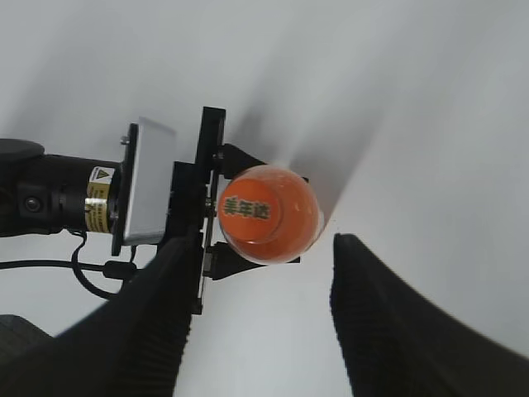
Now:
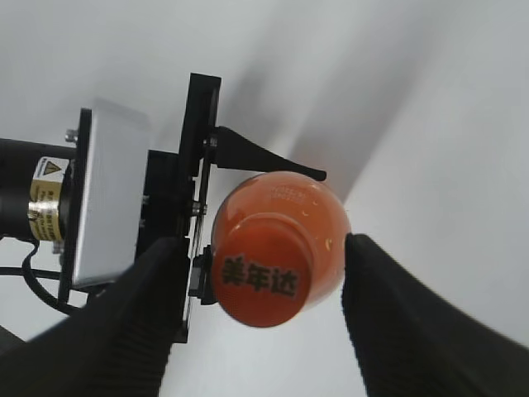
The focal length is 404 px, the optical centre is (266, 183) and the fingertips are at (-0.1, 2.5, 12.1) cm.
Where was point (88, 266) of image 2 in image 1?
[135, 226]
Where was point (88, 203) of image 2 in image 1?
[135, 181]
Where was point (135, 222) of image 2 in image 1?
[164, 208]
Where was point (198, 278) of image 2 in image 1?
[210, 261]
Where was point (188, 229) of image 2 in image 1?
[202, 225]
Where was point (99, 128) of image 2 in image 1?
[143, 134]
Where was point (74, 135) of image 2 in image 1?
[126, 139]
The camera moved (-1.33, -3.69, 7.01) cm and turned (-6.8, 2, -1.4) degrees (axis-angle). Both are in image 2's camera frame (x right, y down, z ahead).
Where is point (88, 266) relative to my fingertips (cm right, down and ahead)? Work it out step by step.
Match in image 1: (135, 226)
Lens distortion: small
With the camera's turn undone = (135, 226) rotated by (6.8, -2, 1.4) degrees = (119, 175)
Disparity in y = 175 - 266 = -91 px
Pixels from centre = 175 - 183 = -8 px
Depth = (focal length * move down - pixels from centre * move ahead) / disparity = (404 * (-3.69) - (-8) * 7.01) / (-91) = (-1490.76 - (-56.08)) / (-91) = -1434.68 / (-91) = 15.8 cm
Right of the camera = (x - centre x) * depth / focal length = (88 - 266) * 15.8 / 404 = -7.0 cm
Down from the camera = (y - centre y) * depth / focal length = (266 - 183) * 15.8 / 404 = 3.2 cm
Offset = (right, down, depth) - fingertips = (-7.0, 3.2, 15.8) - (-0.1, 2.5, 12.1) = (-6.9, 0.7, 3.7) cm
If I closed now, would that point be between the fingertips? no
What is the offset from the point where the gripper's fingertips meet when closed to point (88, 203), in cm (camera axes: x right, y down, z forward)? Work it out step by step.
Match in image 1: (135, 181)
Lens distortion: small
With the camera's turn undone = (135, 181) rotated by (6.8, -2, 1.4) degrees = (119, 129)
Disparity in y = 129 - 203 = -74 px
Pixels from centre = 129 - 183 = -54 px
Depth = (focal length * move down - pixels from centre * move ahead) / disparity = (404 * (-3.69) - (-54) * 7.01) / (-74) = (-1490.76 - (-378.54)) / (-74) = -1112.22 / (-74) = 15.0 cm
Right of the camera = (x - centre x) * depth / focal length = (88 - 266) * 15.0 / 404 = -6.6 cm
Down from the camera = (y - centre y) * depth / focal length = (203 - 183) * 15.0 / 404 = 0.7 cm
Offset = (right, down, depth) - fingertips = (-6.6, 0.7, 15.0) - (-0.1, 2.5, 12.1) = (-6.5, -1.8, 2.9) cm
If I closed now, would that point be between the fingertips? no
